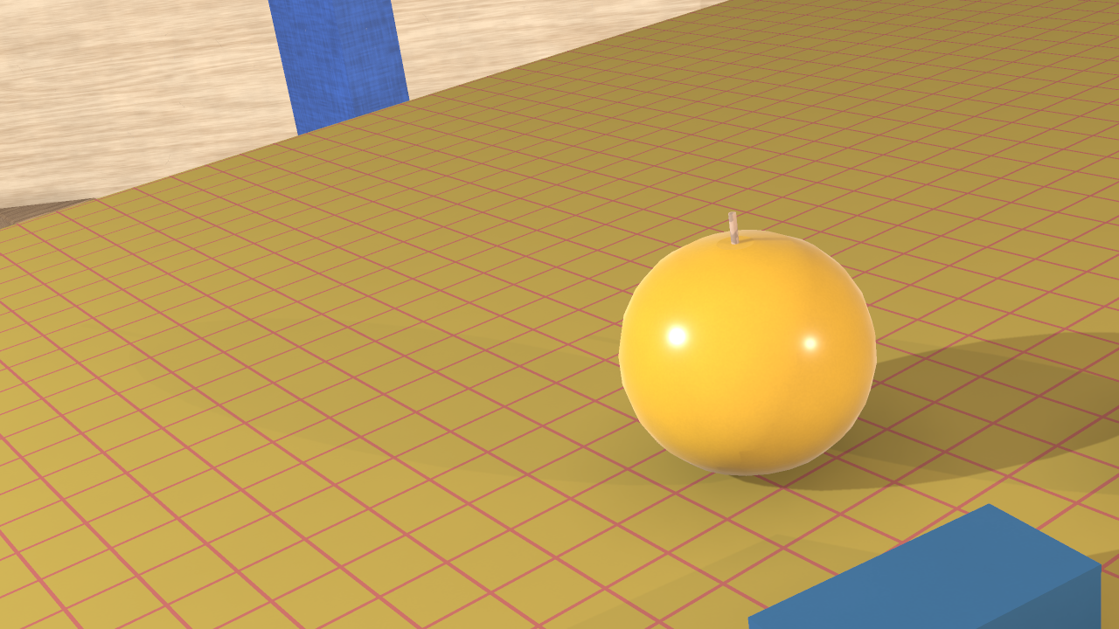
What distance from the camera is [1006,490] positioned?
44.8 cm

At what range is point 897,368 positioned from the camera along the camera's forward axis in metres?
0.53

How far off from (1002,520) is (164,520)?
285 mm

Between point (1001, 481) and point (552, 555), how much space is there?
0.469ft

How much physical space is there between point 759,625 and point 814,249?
0.14m

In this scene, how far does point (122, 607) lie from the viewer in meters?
0.46

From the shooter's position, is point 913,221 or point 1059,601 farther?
point 913,221

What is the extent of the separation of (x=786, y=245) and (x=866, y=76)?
1.576ft

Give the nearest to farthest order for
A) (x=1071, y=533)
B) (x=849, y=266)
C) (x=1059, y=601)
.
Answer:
(x=1059, y=601) < (x=1071, y=533) < (x=849, y=266)

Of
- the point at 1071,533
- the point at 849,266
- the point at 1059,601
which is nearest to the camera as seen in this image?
the point at 1059,601

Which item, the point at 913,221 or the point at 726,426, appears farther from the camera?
the point at 913,221

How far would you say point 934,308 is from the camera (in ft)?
1.89

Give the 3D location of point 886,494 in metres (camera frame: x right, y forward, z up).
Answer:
(0.104, 0.456, -0.057)

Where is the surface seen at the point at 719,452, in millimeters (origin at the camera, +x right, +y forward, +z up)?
(50, 449, -43)

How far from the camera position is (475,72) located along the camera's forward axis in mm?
2618

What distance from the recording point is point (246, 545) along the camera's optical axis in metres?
0.48

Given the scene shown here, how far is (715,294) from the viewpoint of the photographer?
44.1cm

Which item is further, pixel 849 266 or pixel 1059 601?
pixel 849 266

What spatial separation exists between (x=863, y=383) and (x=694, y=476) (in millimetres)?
67

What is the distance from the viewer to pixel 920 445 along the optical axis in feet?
1.57

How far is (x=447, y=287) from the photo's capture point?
0.67 metres

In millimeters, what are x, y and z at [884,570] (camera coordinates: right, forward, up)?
(85, 378, -67)

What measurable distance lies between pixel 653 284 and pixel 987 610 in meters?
0.15
